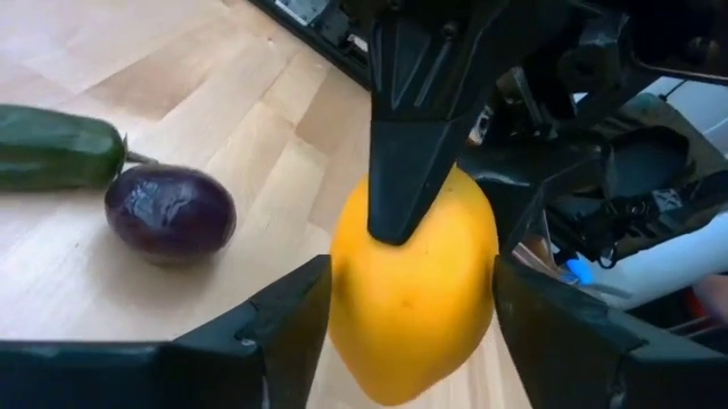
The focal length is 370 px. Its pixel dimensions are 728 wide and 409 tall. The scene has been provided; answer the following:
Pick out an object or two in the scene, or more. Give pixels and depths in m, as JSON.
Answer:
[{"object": "dark purple fruit", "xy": [171, 213], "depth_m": 0.191}]

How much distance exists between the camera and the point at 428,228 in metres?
0.104

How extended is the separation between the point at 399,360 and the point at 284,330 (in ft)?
0.164

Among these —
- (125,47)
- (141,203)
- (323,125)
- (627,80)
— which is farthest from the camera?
(323,125)

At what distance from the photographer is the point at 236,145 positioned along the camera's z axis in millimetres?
321

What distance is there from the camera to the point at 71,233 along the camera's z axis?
0.203 meters

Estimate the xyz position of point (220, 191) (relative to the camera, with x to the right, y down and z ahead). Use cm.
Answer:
(-8.7, -1.0, 21.7)

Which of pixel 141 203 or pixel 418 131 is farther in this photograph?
pixel 141 203

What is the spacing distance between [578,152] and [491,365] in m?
0.279

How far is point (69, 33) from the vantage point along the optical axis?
0.280 metres

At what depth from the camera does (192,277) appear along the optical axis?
0.761ft

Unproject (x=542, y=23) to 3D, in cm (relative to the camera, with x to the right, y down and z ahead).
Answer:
(4.7, -5.0, 9.9)

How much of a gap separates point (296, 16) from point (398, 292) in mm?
500

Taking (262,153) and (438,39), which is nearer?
(438,39)

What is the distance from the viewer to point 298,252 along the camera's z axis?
0.296m

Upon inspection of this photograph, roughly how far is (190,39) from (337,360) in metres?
0.335

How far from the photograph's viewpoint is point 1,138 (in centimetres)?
17.9

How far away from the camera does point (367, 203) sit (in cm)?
10.7
